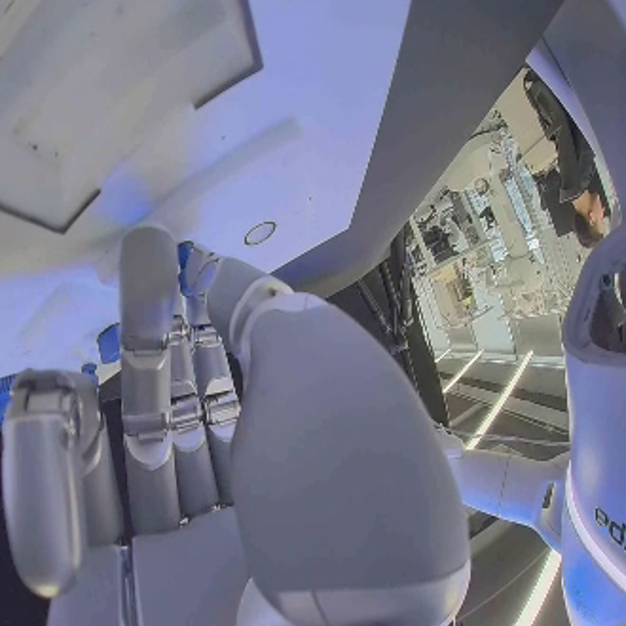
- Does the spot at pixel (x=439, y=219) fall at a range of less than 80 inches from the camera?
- no
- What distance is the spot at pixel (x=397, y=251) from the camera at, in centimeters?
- 64.4 centimeters
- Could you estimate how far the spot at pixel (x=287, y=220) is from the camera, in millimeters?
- 172 millimeters
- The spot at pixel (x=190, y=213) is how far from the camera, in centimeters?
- 10.5 centimeters
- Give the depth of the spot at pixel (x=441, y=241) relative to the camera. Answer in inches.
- 119.1 inches
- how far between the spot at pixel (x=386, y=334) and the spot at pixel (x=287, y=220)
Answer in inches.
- 22.9 inches
